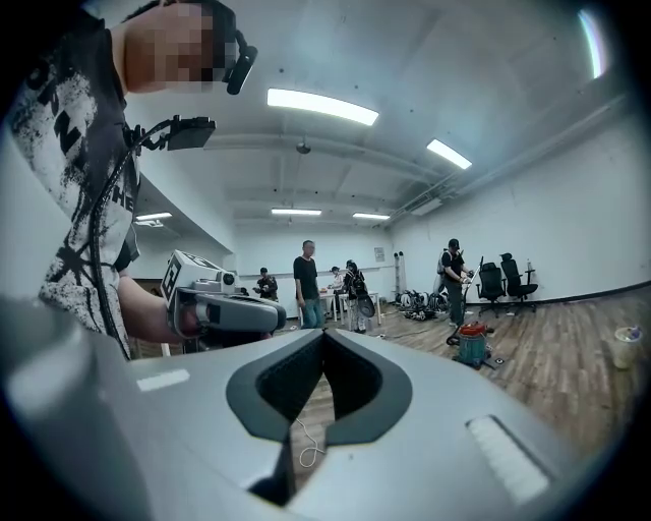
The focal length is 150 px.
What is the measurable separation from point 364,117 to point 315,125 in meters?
1.14

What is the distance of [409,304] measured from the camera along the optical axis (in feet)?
14.06

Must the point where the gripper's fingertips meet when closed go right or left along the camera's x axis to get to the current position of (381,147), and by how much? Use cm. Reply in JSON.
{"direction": "right", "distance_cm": 110.7}

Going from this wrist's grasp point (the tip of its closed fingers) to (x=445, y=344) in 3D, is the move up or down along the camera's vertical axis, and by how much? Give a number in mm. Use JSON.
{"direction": "down", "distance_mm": 1191}

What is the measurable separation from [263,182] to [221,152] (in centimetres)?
115.1

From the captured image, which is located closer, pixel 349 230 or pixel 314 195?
pixel 314 195

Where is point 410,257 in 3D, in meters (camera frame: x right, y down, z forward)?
(2.928, 0.078, 4.973)

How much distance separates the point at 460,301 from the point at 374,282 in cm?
330.4

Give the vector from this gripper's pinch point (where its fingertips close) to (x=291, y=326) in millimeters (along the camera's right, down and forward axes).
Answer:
(-882, 1755, 3601)

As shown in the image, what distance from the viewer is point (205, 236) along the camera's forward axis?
8.409 ft

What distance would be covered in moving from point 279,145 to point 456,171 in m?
3.43

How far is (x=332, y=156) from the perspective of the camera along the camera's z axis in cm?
248.2

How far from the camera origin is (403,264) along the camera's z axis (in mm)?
5299

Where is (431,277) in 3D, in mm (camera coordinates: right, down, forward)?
(3211, 657, 4138)

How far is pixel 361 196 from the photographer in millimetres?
4185

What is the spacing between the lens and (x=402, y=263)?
5346 mm

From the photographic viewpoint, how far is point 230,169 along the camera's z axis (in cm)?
256.7

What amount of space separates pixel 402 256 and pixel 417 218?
1.50 meters

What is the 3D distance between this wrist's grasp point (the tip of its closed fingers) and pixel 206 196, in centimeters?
332.9

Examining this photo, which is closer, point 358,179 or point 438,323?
point 438,323

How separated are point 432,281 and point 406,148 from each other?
146.12 inches

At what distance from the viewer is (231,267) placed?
388.8 centimetres

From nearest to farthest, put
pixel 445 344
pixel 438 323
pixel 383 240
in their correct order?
pixel 445 344 < pixel 438 323 < pixel 383 240

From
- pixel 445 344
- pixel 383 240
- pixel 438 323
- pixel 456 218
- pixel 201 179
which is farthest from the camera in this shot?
pixel 383 240

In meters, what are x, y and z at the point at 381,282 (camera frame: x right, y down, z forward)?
(2.048, 0.978, 5.430)

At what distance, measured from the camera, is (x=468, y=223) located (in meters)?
3.03
